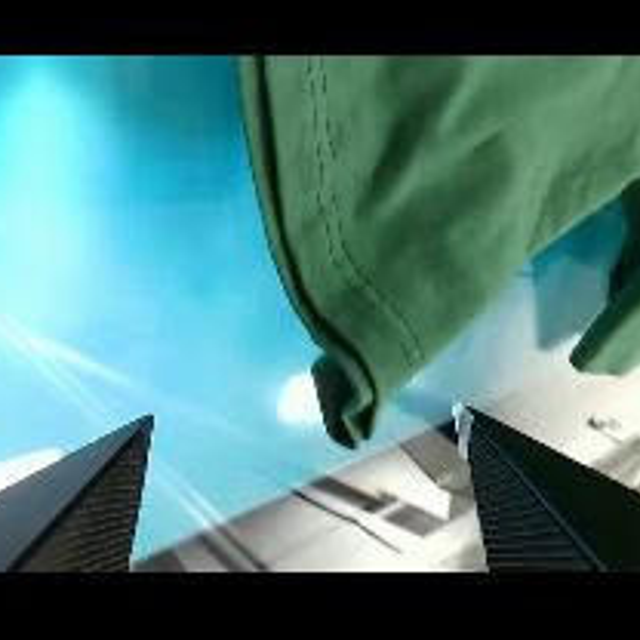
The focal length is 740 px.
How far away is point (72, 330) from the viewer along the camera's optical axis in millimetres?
230

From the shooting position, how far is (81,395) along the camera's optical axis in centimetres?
24.5

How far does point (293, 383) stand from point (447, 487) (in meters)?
0.205

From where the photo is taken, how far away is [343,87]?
22.3 cm

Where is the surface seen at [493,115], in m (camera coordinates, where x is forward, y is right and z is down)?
(0.261, 0.061, -0.072)

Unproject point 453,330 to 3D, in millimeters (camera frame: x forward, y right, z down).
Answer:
(258, 47, 4)

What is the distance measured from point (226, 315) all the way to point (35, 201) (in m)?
0.093

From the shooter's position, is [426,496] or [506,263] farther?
[426,496]

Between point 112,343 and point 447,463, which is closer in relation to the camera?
point 112,343

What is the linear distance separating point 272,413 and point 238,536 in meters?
0.068

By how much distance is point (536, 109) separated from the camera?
0.914 ft

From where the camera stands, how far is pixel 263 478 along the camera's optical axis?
0.343 meters

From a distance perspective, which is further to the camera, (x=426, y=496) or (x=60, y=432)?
(x=426, y=496)

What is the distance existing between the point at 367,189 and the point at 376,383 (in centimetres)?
6.4

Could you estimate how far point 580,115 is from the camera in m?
0.318

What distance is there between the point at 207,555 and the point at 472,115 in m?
0.223

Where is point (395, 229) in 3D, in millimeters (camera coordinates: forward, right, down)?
(252, 26, -31)

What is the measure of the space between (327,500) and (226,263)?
0.179 meters

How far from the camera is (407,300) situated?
0.822 feet

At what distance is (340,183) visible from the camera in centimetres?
23.7

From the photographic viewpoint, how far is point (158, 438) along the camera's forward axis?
0.924 ft
